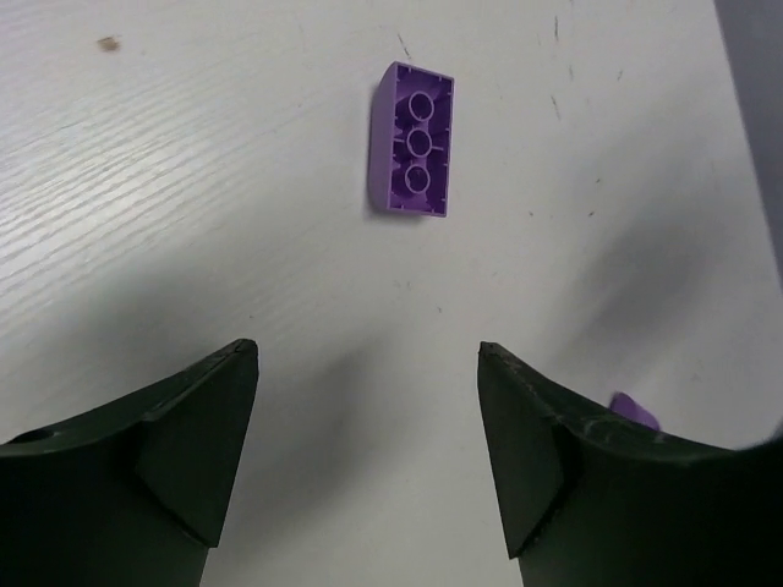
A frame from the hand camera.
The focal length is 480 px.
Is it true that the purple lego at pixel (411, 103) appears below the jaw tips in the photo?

No.

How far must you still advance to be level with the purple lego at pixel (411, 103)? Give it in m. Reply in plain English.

In the pointing direction, the distance still to close between the jaws and the purple lego at pixel (411, 103) is 0.122 metres.

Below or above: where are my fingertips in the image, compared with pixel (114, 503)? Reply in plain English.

In the image, the fingertips are above pixel (114, 503).

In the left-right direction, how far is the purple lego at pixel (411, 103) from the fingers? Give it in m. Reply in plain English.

In the left-right direction, the purple lego at pixel (411, 103) is displaced from the claw by 0.018 metres to the right.

